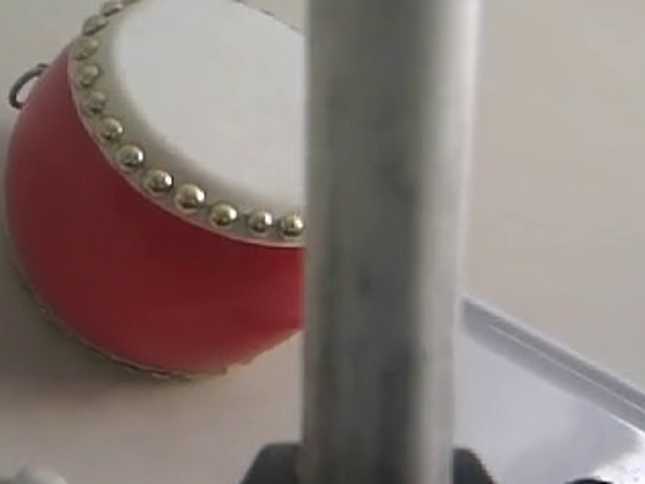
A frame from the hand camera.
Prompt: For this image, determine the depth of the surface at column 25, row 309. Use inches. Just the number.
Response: 15.3

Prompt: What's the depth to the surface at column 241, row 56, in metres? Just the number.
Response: 0.370

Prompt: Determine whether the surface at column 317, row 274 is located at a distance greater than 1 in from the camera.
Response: yes

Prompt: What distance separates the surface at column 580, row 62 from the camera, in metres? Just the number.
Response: 0.734

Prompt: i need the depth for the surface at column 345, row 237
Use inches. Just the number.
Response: 3.1

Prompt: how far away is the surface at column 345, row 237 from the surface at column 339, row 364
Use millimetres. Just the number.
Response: 11

